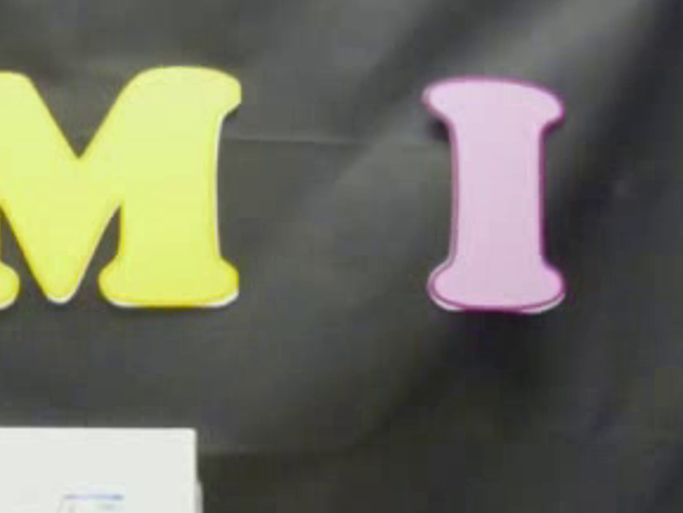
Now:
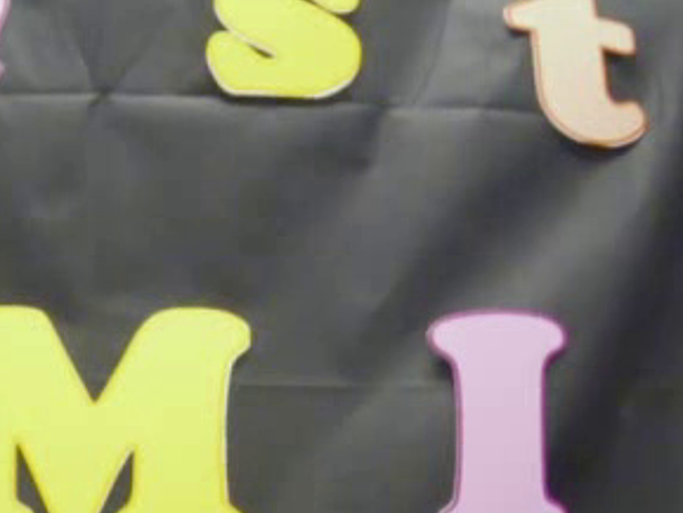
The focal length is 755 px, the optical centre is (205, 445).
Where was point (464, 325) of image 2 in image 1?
[460, 89]
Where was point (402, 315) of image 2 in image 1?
[397, 79]
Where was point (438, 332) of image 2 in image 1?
[433, 94]
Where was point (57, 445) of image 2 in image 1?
[41, 204]
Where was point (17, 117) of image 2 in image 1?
out of view
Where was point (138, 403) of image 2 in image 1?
[124, 158]
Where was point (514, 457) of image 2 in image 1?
[510, 221]
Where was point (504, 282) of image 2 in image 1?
[500, 56]
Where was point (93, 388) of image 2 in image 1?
[77, 145]
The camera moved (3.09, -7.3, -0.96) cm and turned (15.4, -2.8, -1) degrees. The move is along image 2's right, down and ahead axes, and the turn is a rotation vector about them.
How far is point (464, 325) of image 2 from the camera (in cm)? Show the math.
In image 1: (460, 89)
Lens distortion: too large to triangulate
Estimated depth: about 77.2 cm
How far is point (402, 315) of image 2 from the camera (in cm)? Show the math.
In image 1: (397, 79)
Lens distortion: too large to triangulate
Estimated depth: about 78.4 cm
